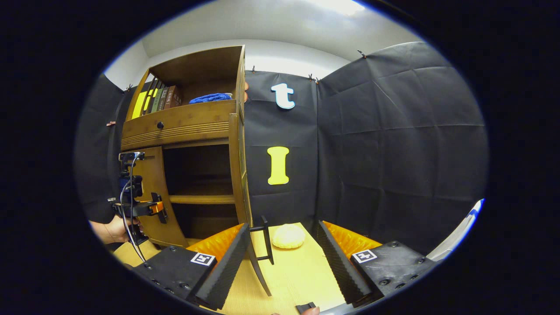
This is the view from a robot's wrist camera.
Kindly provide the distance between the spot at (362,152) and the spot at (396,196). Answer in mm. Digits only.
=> 377
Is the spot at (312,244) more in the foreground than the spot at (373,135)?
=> yep
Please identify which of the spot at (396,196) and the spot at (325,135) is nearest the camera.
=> spot at (396,196)
